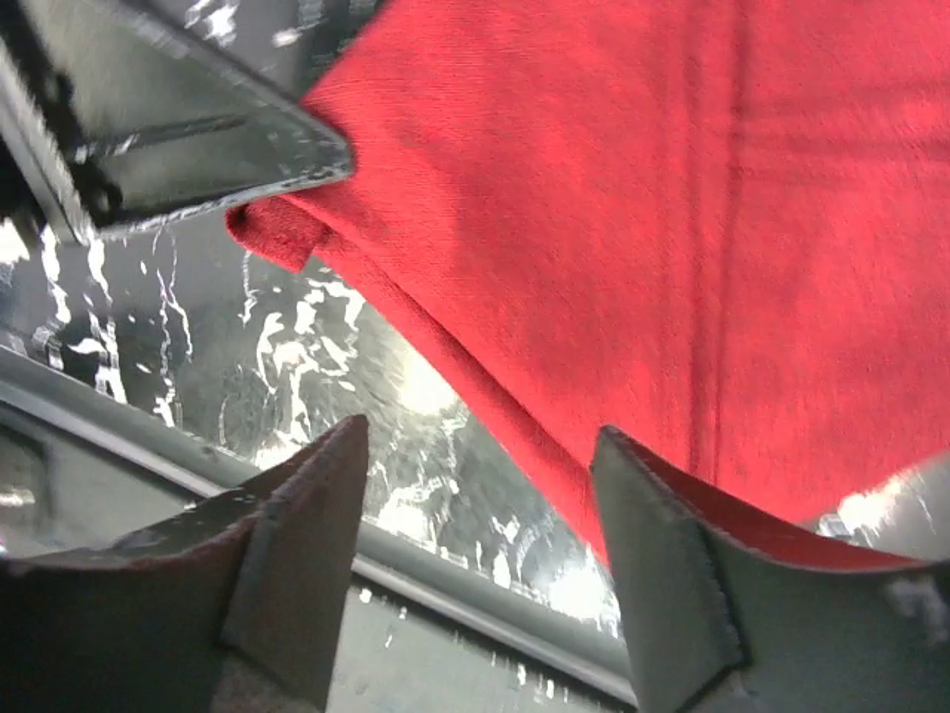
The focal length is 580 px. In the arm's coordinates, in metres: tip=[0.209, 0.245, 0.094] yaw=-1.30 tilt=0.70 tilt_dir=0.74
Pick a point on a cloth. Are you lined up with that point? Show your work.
Cloth: at (650, 219)
Where the gripper would land if lowered straight down: (535, 379)
Error right in the picture ≈ 0.036 m
Error up in the picture ≈ 0.053 m
Picture right, in the arm's axes = (cos(yaw), sin(yaw)) = (cos(-1.30), sin(-1.30)) = (0.267, -0.964)
Picture up, in the arm's axes = (-sin(yaw), cos(yaw)) = (0.964, 0.267)
Move = error right · picture right + error up · picture up = 0.036 · (0.267, -0.964) + 0.053 · (0.964, 0.267) = (0.061, -0.021) m
Goal = tip + move = (0.209, 0.245) + (0.061, -0.021) = (0.270, 0.224) m
Length of the move = √(0.061² + (-0.021)²) = 0.065 m
Lined up (within 0.02 m)? 0.065 ≥ 0.02, so no
